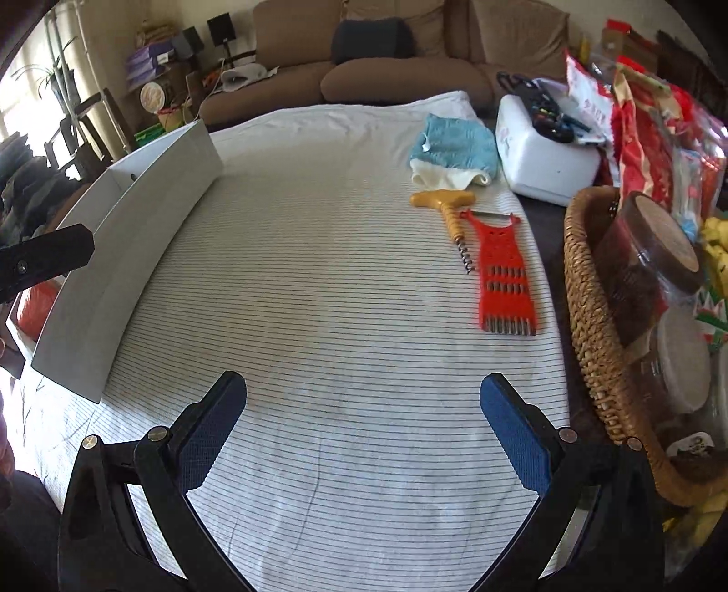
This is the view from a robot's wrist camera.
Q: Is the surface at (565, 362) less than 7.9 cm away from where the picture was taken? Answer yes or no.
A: no
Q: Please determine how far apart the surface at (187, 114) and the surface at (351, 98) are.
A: 90.7 cm
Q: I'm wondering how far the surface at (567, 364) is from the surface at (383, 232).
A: 21.7 cm
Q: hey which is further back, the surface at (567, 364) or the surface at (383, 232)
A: the surface at (383, 232)
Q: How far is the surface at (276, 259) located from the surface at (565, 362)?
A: 28.8 cm
